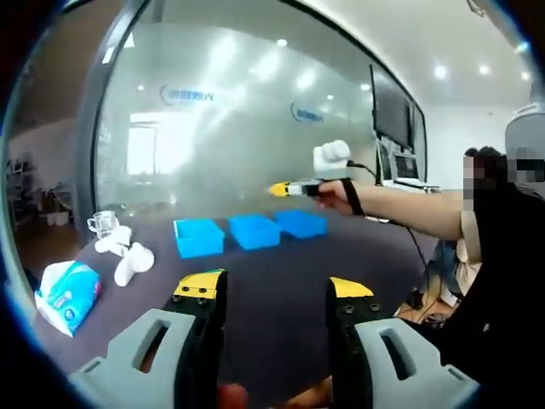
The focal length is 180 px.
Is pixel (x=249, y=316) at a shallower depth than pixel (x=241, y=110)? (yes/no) yes
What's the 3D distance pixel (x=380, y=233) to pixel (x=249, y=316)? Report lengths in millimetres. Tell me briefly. distance from pixel (x=380, y=233) to pixel (x=249, y=316) is roughly 543 millimeters
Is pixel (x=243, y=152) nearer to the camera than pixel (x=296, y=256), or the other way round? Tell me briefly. In the depth comparison of pixel (x=296, y=256) and pixel (x=243, y=152), the closer one is pixel (x=296, y=256).
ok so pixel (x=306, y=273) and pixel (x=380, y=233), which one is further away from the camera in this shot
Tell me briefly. Of pixel (x=306, y=273) and pixel (x=380, y=233), the one with the larger depth is pixel (x=380, y=233).
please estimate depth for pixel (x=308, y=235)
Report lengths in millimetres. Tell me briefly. In this image, the depth of pixel (x=308, y=235) is roughly 546 millimeters.
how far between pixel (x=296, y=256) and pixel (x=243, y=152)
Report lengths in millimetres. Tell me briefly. Pixel (x=296, y=256) and pixel (x=243, y=152) sit about 533 millimeters from each other.
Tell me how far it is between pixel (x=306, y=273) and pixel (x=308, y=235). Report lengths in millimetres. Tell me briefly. As the crow flies, pixel (x=306, y=273) to pixel (x=308, y=235) is 210 millimeters.
